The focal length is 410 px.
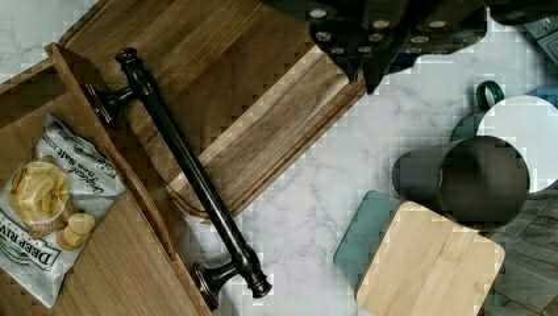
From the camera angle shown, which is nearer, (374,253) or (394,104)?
(374,253)

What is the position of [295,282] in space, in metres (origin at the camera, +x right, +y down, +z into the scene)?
(0.014, 0.169, 0.534)

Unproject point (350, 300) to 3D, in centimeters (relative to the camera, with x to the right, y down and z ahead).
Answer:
(8.7, 19.5, 54.0)

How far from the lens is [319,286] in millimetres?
537

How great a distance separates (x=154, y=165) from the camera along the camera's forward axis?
50.9cm

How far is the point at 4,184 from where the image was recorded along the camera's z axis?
0.484m

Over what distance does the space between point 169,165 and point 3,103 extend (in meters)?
0.186

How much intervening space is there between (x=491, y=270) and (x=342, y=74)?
0.280 metres

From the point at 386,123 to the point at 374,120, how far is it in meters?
0.016

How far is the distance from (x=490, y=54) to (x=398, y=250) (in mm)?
318

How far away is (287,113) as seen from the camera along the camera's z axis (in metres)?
0.520

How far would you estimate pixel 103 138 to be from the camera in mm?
416

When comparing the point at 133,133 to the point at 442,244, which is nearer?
the point at 442,244

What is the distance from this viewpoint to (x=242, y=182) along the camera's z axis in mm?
517

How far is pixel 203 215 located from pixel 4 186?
23.6 cm

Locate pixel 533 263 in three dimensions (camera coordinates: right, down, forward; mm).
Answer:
(270, 119, 441)

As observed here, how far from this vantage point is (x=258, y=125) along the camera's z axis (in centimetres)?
51.7

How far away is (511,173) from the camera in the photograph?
1.315 feet

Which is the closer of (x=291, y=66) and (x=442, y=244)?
(x=442, y=244)

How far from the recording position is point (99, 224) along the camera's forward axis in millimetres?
492

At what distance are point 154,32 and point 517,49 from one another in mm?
474
